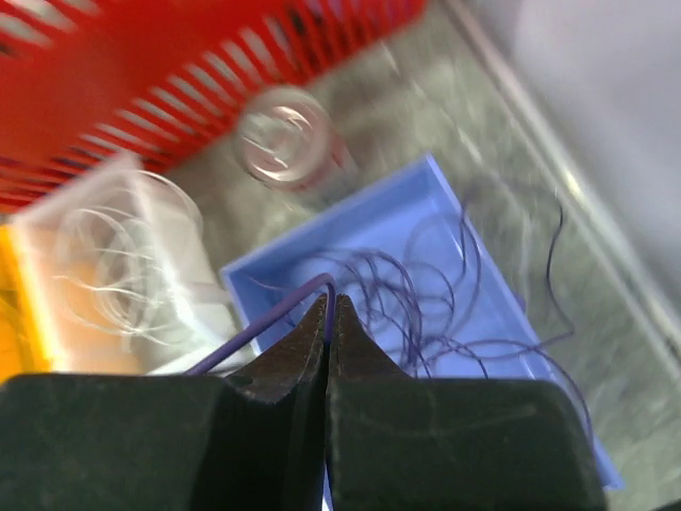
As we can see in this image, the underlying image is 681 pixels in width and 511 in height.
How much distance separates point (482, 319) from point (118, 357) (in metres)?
0.303

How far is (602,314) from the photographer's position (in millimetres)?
309

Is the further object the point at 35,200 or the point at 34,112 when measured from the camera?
the point at 35,200

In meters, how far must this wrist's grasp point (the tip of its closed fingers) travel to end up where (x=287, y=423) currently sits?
0.101

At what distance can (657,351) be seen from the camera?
0.983ft

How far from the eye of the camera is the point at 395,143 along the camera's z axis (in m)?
0.360

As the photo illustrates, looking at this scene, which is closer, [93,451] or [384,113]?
[93,451]

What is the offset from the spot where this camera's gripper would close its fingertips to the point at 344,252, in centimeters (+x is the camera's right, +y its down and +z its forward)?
(0.2, -1.9, 20.0)

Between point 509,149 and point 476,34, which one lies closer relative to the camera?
point 509,149

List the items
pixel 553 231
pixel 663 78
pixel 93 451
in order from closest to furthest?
pixel 93 451, pixel 663 78, pixel 553 231

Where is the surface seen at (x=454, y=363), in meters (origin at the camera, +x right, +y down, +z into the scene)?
(0.082, 0.085, 0.322)

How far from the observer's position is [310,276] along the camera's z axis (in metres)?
0.352

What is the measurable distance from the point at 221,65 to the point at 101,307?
22.0 centimetres

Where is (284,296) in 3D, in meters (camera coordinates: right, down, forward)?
(-0.054, 0.036, 0.353)

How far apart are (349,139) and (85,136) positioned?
0.666ft

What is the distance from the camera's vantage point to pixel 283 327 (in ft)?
1.113

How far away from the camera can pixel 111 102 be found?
0.906 ft

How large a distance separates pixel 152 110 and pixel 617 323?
1.236 ft

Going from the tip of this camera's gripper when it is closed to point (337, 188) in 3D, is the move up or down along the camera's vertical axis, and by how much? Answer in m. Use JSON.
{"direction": "up", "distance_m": 0.067}

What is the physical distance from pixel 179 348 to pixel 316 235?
0.521ft

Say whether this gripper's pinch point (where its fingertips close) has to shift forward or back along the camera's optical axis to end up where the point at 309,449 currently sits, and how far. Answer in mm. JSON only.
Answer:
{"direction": "back", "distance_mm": 86}

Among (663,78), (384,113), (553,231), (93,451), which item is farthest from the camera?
(384,113)

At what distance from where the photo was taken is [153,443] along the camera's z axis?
3.1 cm

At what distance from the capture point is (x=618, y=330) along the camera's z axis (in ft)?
1.003

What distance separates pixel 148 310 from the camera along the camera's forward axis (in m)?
0.357

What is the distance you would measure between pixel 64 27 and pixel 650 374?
423 mm

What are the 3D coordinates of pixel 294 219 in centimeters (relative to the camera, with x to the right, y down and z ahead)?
(-4.8, -2.9, 36.9)
